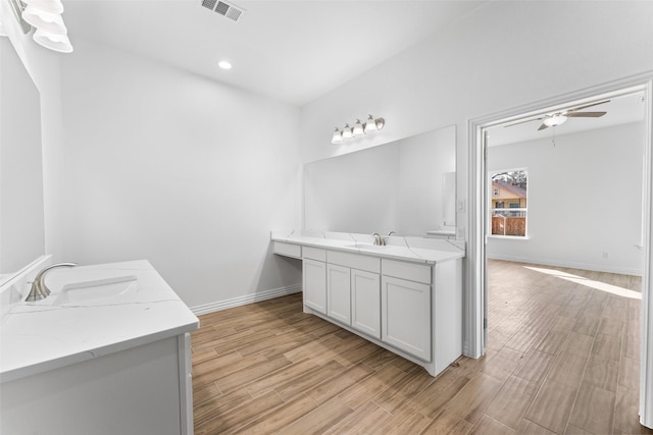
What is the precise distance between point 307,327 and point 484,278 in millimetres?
1765

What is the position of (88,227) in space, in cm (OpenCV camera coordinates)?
(-225, 10, 244)

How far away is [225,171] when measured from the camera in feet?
10.8

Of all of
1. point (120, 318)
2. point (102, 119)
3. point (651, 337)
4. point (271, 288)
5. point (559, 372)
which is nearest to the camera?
point (120, 318)

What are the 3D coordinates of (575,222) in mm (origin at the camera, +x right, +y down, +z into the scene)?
(5098, 104, 5293)

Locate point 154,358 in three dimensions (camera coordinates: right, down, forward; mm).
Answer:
(-566, 463, 853)

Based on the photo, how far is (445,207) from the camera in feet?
7.71

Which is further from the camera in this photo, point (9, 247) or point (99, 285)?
point (99, 285)

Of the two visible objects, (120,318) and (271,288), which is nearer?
(120,318)

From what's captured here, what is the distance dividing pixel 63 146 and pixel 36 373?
2.53 metres

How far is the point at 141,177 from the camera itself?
8.92 feet

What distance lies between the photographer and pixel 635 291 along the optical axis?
12.2 feet

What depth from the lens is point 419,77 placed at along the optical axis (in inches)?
97.7

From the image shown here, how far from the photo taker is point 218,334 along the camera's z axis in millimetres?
2611

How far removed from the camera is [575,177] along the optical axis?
17.2ft

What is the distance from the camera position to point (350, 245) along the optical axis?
3.00 metres

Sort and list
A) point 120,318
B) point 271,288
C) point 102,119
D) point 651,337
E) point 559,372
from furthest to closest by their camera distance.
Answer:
point 271,288, point 102,119, point 559,372, point 651,337, point 120,318

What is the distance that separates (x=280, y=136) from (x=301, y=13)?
1782 mm

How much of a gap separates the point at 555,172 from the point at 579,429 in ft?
18.9

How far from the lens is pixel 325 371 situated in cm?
200

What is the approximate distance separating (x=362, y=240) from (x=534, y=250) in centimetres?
502

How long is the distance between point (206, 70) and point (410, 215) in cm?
283

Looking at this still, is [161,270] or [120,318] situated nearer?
[120,318]
